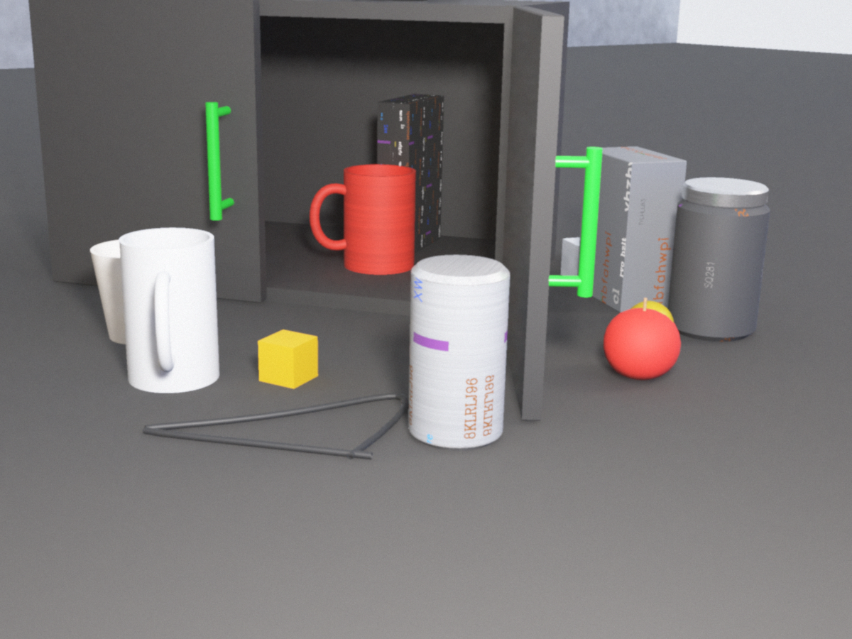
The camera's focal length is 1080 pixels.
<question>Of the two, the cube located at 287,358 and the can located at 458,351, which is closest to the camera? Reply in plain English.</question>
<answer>The can sits closer.</answer>
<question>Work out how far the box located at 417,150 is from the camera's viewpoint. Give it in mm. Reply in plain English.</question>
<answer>It's roughly 1161mm from the lens.</answer>
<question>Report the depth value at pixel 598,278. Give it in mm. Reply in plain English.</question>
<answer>Estimated at 1078mm.</answer>
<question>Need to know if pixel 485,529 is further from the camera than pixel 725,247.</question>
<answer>no</answer>
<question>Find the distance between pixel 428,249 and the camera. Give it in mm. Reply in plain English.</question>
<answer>I'd estimate 1213mm.</answer>
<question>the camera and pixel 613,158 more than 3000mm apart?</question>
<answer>no</answer>
